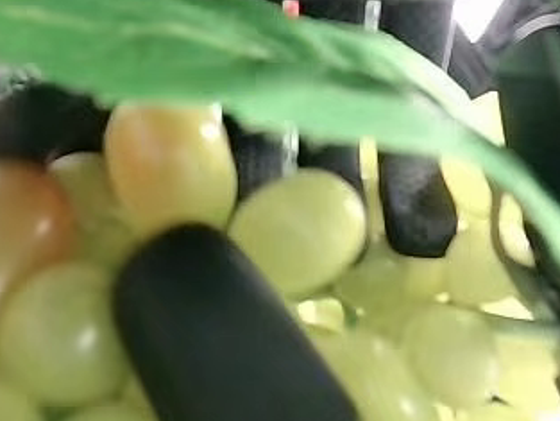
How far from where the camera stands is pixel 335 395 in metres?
0.078

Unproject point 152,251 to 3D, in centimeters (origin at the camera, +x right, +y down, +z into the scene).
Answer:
(-2.2, 0.7, 9.3)

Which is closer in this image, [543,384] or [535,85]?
[535,85]

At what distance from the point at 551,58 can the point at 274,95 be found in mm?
38

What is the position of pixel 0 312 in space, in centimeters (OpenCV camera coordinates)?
(-4.8, 1.7, 9.5)

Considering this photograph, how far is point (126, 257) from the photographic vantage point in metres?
0.096

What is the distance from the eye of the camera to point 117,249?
99 mm

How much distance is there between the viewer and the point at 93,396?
0.095m

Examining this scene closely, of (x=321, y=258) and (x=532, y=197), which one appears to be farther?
(x=321, y=258)

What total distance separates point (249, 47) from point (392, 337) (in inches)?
2.20

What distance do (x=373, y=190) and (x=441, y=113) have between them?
38mm

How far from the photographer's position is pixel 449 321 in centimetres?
9.5

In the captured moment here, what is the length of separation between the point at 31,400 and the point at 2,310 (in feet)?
0.052

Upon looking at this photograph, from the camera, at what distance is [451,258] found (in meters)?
0.099

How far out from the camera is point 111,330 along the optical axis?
9.4 cm

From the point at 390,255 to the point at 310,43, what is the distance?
42 millimetres

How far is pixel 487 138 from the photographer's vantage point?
72 mm

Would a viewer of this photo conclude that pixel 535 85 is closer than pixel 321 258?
Yes

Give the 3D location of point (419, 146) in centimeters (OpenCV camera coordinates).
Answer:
(2.0, -0.9, 7.7)

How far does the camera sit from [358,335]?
99 millimetres

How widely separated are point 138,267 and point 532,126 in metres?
0.064
